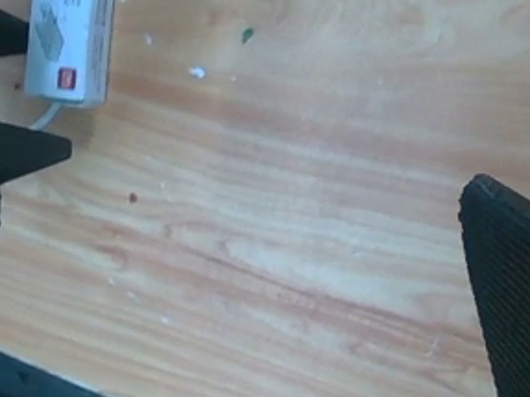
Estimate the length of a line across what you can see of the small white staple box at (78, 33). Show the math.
Actual size ≈ 3.4 cm
Edge pixels: (30, 29), (111, 36)
Size in pixels = √((111 − 30)² + (36 − 29)²) = 81 px
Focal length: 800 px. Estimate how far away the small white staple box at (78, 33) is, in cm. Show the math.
Depth = focal length × actual size ÷ size in pixels = 800 × 3.4 ÷ 81 = 33.6 cm
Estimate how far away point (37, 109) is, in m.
0.342
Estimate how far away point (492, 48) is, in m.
0.262
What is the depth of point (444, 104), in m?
0.268
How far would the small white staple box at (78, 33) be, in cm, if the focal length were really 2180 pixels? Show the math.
Depth = focal length × actual size ÷ size in pixels = 2180 × 3.4 ÷ 81 = 91.5 cm
